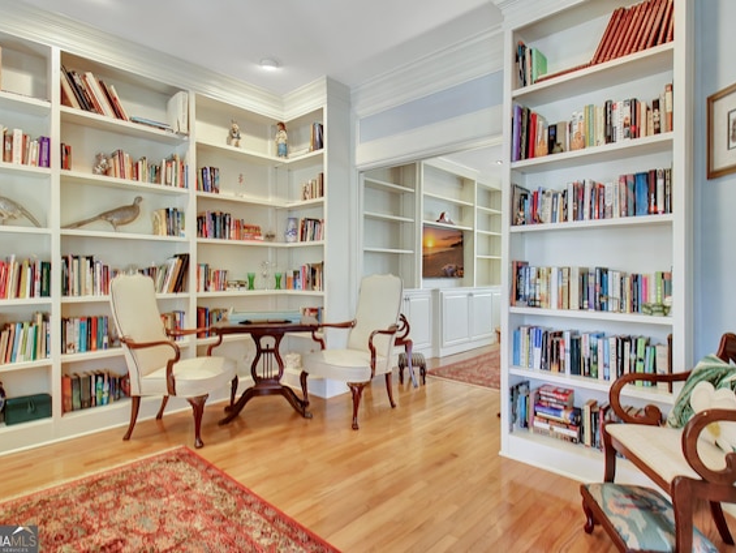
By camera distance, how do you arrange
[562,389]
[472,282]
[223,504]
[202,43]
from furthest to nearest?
1. [472,282]
2. [202,43]
3. [562,389]
4. [223,504]

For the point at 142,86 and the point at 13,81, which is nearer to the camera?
the point at 13,81

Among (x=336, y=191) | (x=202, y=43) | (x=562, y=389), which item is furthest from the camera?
(x=336, y=191)

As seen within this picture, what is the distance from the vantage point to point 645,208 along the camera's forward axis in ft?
6.85

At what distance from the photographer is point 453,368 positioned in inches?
189

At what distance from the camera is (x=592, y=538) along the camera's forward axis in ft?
5.67

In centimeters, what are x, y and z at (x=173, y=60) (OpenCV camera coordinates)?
(-158, -176, 333)

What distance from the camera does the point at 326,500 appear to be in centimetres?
203

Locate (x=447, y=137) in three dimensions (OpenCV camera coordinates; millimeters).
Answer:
(632, -1099, 3202)

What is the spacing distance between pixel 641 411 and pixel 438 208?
165 inches

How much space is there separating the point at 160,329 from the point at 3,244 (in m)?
1.15

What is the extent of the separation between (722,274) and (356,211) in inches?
111

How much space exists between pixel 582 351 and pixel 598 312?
267 mm

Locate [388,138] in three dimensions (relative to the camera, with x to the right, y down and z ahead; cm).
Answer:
(19, -124, 366)

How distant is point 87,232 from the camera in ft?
9.73

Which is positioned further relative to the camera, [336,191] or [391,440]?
[336,191]

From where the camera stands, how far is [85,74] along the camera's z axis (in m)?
3.00

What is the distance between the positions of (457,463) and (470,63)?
2801mm

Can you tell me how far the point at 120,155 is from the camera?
127 inches

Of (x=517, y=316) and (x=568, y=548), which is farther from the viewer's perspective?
(x=517, y=316)

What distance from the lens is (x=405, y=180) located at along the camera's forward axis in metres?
5.33

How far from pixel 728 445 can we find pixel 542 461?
1.10 meters

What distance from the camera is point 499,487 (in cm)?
216
